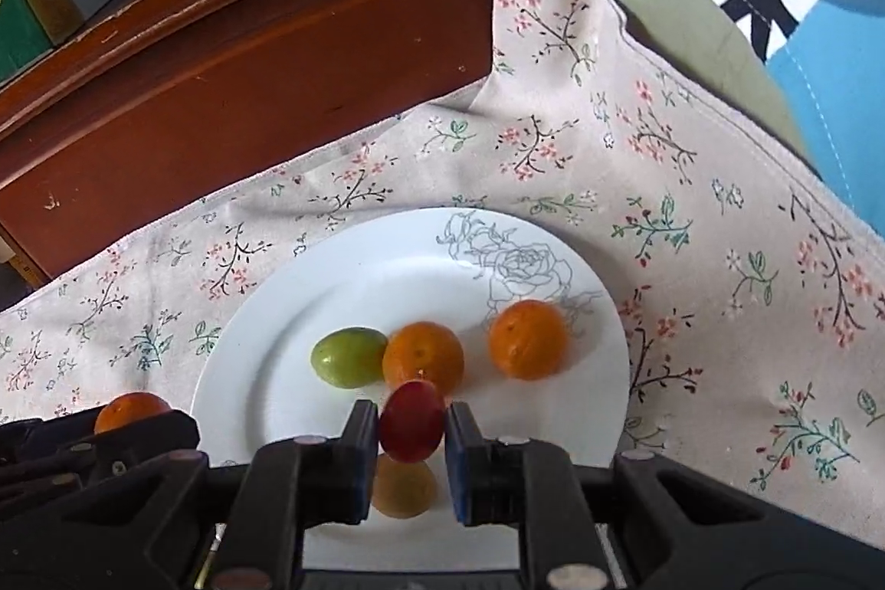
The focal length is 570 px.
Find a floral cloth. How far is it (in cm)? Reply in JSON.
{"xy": [797, 365], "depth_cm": 17.5}
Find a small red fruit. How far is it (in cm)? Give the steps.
Location: (414, 414)
Endpoints: (407, 462), (415, 380)
Apparent size = √((415 − 407)² + (462 − 380)²) = 82 px
Real size ≈ 2.1 cm
Distance from the camera = focal length × real size ÷ apparent size = 570 × 2.1 ÷ 82 = 14.6 cm
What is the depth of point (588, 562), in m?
0.060
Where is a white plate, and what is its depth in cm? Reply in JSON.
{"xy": [452, 268], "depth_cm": 28.8}
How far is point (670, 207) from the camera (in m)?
0.260
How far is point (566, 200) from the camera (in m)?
0.298
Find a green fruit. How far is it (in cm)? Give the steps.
Location: (345, 358)
Endpoints: (341, 388), (353, 327)
Apparent size = √((353 − 341)² + (388 − 327)²) = 62 px
Real size ≈ 2.8 cm
Distance from the camera = focal length × real size ÷ apparent size = 570 × 2.8 ÷ 62 = 25.7 cm
